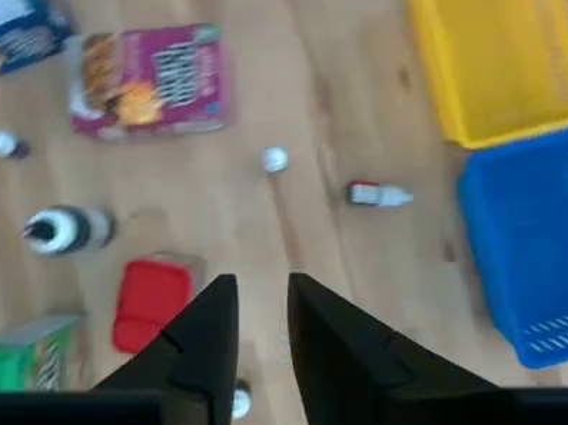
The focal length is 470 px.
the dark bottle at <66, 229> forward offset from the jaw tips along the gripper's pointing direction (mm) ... 186
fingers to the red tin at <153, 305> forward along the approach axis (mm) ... 175
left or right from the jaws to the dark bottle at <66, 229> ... left
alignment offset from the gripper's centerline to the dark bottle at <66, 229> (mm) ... left 115, down 55
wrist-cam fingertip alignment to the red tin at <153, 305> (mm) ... left 59, down 105
